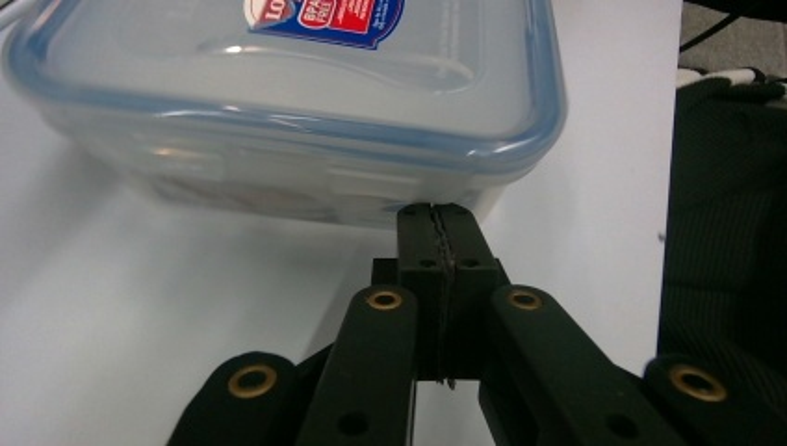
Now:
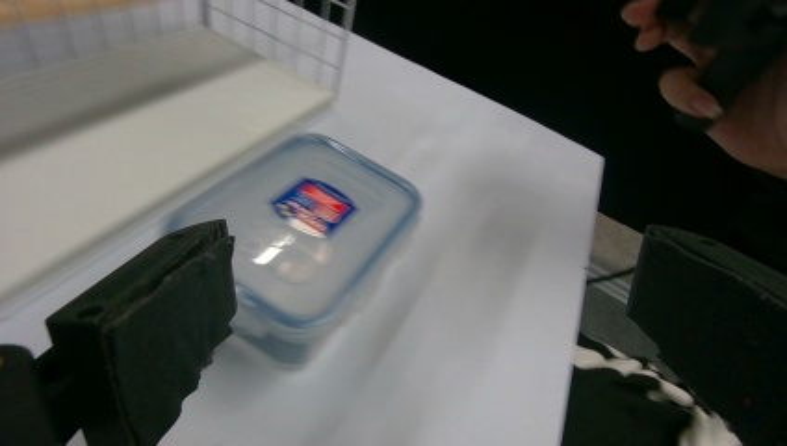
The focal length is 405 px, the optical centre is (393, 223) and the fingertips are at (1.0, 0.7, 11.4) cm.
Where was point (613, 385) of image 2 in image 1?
[716, 96]
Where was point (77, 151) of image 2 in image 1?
out of view
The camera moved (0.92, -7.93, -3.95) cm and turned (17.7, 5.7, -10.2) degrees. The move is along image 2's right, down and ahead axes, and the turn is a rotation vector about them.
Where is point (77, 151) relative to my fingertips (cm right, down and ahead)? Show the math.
Match in image 1: out of view, so can't triangulate
Estimated depth: about 24.1 cm
Right of the camera: about -19.1 cm
Down from the camera: about -4.3 cm
Offset = (right, down, depth) - fingertips = (-19.1, -4.3, 24.1) - (1.0, 0.7, 11.4) = (-20.1, -5.0, 12.7) cm
Would closing now pinch that exact spot? no
